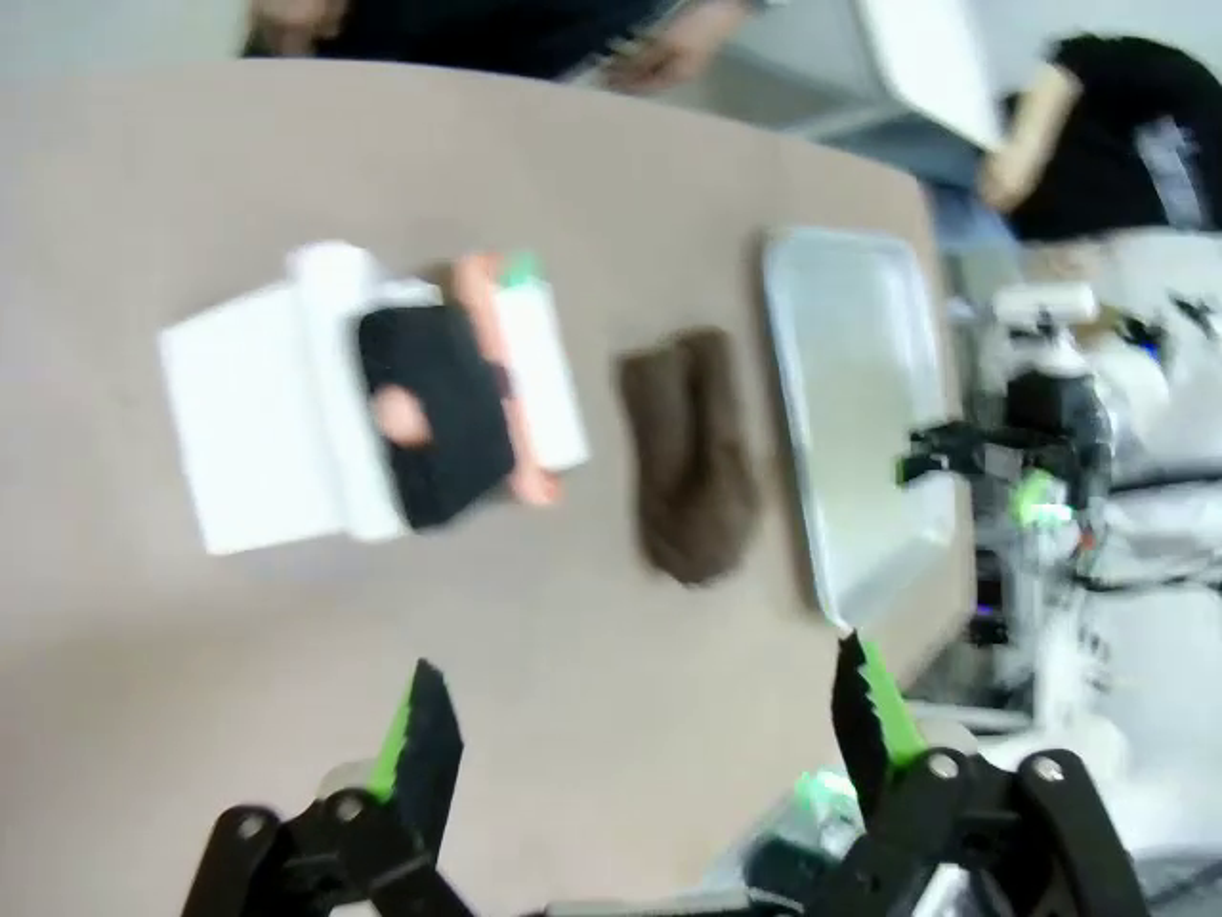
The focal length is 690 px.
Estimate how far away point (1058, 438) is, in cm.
40.4
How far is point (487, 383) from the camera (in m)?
0.280
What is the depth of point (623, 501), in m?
0.446
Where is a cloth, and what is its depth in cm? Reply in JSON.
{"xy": [692, 455], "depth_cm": 46.0}
